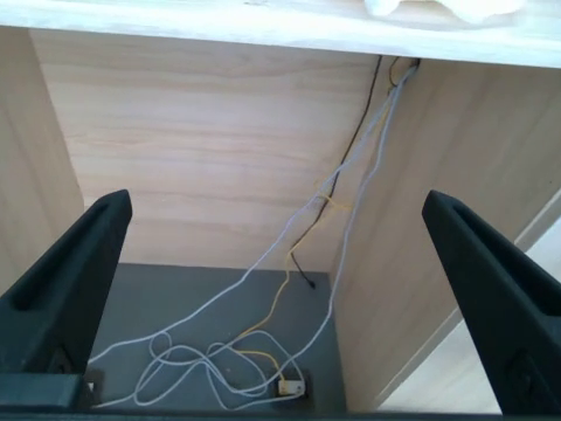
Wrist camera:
I want to know how far pixel (x=339, y=291) is from the camera.
1151 mm
What's the camera depth reading for pixel (x=116, y=176)?
976 mm
If I'm looking through this camera, how far away is pixel (x=269, y=342)?
1100 mm
depth of pixel (x=401, y=222)
788 mm
From where the camera stands, is pixel (x=490, y=101) or pixel (x=236, y=261) closer?
pixel (x=490, y=101)
